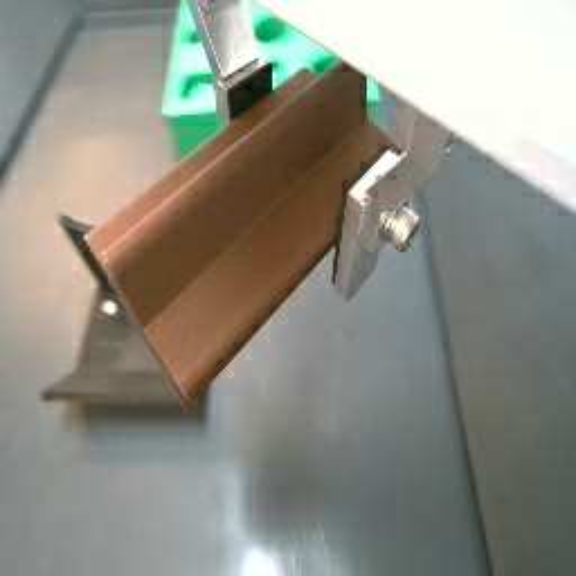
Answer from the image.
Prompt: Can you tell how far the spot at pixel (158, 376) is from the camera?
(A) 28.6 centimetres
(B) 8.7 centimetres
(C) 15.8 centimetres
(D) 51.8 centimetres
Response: A

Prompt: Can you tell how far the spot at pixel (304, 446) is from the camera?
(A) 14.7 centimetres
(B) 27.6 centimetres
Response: B

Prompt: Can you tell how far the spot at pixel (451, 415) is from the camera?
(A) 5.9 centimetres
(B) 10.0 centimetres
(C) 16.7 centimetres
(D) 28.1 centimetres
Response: D

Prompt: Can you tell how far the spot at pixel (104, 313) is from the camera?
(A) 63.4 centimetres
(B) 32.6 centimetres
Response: B

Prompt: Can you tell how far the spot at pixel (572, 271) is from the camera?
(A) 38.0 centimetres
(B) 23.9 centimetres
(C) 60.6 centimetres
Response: B

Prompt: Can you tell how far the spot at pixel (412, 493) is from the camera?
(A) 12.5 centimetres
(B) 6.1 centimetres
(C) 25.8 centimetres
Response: C

